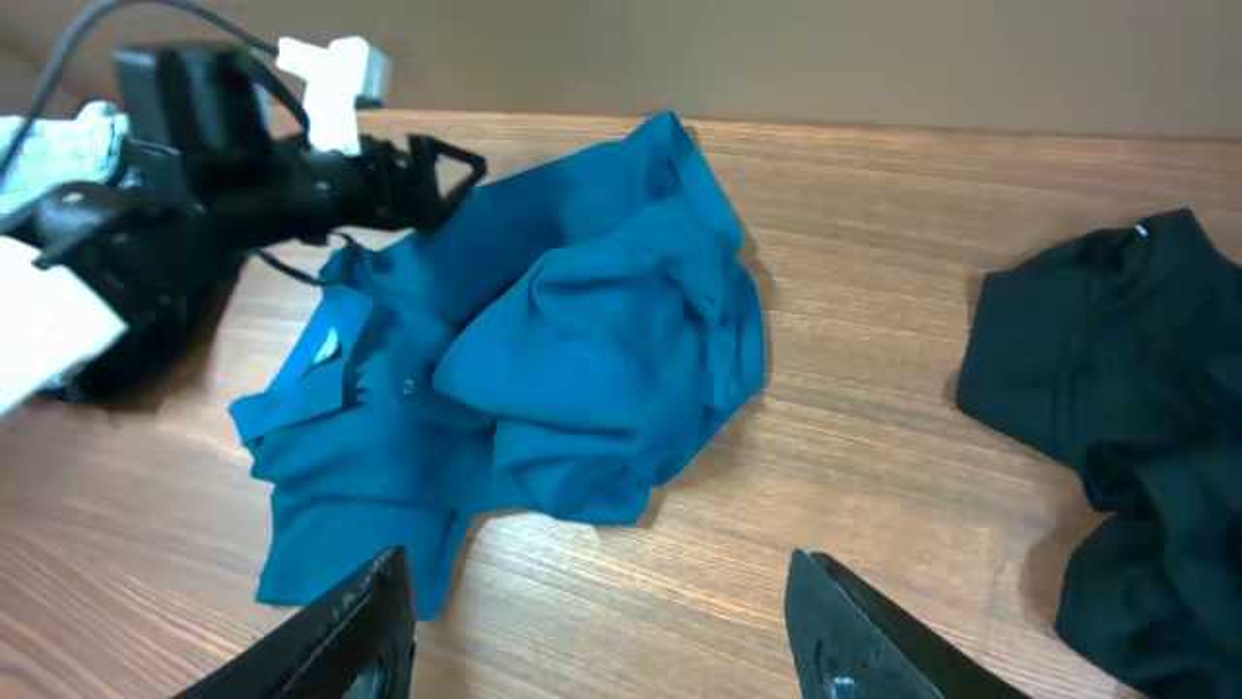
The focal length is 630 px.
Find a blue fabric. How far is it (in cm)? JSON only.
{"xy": [524, 366], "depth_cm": 42.4}
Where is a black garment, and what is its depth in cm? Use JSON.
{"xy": [1101, 367], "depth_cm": 37.2}
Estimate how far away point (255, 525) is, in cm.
53.2
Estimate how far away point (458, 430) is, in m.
0.485
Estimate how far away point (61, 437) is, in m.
0.632
